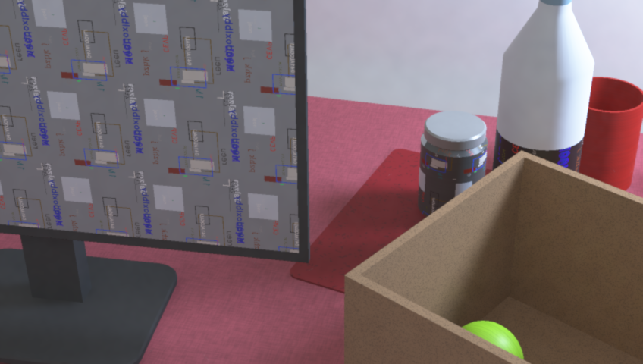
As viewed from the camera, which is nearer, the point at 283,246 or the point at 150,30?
the point at 150,30

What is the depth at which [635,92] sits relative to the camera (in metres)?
1.25

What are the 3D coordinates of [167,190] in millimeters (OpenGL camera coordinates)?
(-141, -8, -971)

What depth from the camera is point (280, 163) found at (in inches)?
36.79

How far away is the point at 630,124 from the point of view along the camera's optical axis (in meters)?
1.21

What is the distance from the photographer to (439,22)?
4.824 feet

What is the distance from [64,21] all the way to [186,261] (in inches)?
13.68

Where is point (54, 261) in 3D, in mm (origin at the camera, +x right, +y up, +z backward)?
(-267, -79, -1054)

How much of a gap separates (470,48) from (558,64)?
19.25 inches

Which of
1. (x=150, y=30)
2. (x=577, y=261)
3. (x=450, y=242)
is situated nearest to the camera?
(x=150, y=30)

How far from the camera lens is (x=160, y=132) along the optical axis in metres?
0.94

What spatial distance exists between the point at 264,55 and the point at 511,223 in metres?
0.31

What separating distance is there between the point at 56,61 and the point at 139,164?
4.66 inches

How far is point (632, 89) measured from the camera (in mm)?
1248

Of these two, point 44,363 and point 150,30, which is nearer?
point 150,30

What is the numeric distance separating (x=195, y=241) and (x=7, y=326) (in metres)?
0.22

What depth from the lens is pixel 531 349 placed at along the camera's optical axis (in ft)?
3.34

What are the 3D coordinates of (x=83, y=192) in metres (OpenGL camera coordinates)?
(-0.223, -0.010, -0.990)

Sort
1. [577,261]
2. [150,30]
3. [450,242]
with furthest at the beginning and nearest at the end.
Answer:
[577,261] > [450,242] > [150,30]

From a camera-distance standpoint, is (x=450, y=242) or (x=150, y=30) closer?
(x=150, y=30)

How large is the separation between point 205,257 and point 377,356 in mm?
349

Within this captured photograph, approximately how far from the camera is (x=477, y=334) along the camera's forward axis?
93.4 cm

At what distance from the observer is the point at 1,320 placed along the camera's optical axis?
41.52 inches
